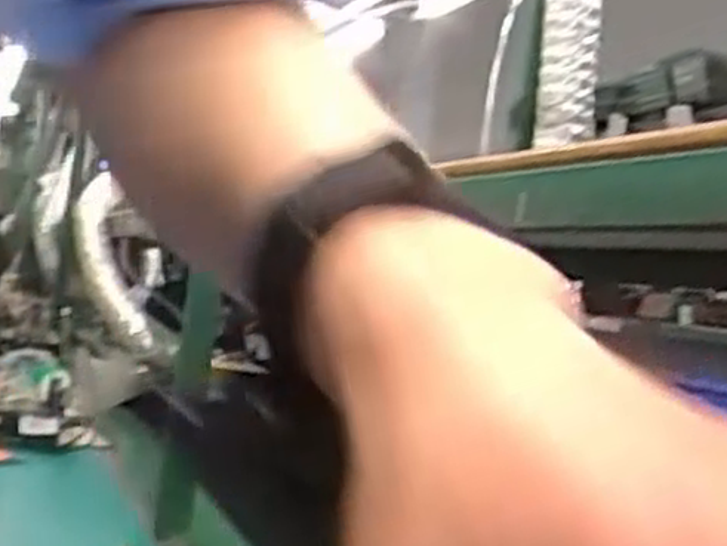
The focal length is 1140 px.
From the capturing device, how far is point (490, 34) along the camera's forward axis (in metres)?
2.508

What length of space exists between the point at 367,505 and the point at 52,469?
1.859 m

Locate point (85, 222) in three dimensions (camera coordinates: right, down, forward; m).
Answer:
(-0.677, -0.122, 2.729)

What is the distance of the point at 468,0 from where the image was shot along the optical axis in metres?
2.536

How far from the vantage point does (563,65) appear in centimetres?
167.3

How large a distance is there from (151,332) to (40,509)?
650mm

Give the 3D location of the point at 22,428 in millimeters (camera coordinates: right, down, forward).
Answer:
(-632, 288, 2093)

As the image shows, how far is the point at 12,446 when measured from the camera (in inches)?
79.14

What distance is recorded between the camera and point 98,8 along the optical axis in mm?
346

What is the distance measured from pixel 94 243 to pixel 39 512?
973 mm

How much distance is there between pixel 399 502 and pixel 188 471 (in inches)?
52.58

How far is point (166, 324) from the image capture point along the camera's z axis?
8.127 ft

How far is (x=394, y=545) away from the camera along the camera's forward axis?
0.640ft

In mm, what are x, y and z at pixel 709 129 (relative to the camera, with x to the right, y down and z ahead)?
(182, -76, 607)

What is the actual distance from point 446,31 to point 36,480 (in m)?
1.390

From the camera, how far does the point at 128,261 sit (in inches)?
99.40

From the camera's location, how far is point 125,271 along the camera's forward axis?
254.4cm
